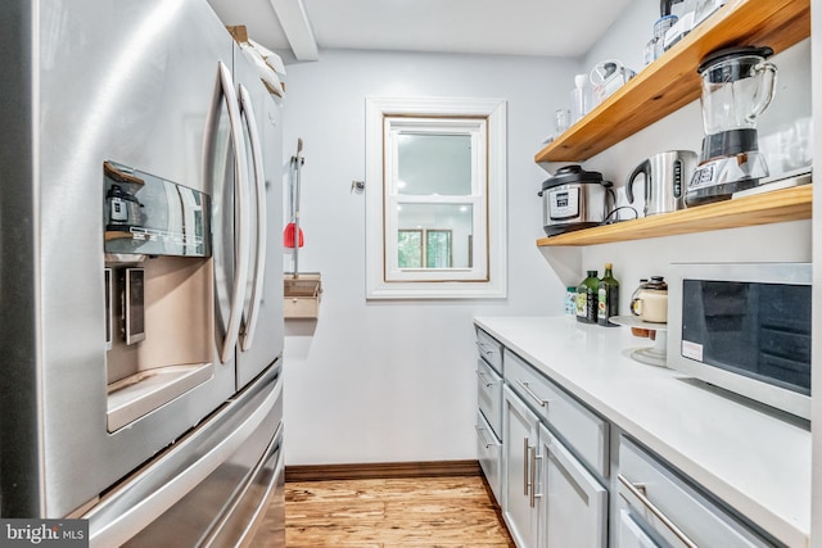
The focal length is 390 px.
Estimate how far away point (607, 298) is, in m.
1.912
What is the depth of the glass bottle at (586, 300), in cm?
203.9
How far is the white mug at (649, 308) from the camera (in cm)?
131.6
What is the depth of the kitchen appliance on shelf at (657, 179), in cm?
132.0
